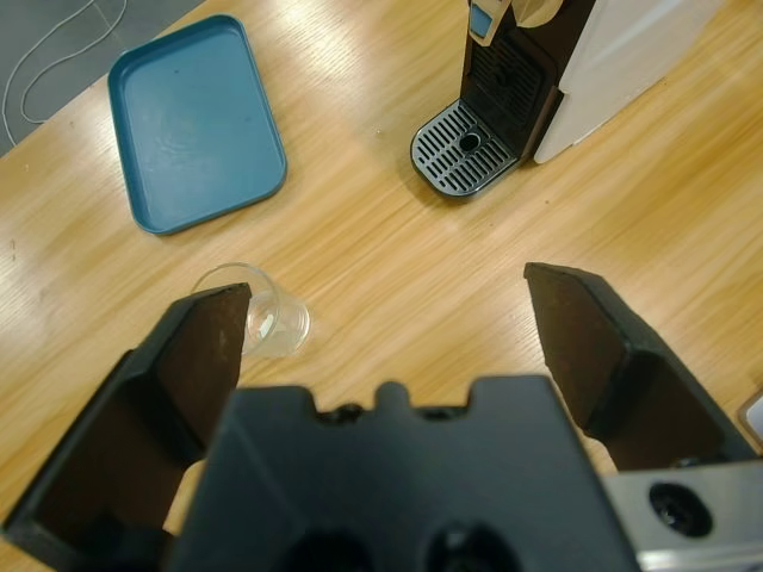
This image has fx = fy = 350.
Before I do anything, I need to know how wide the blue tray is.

~17.0 centimetres.

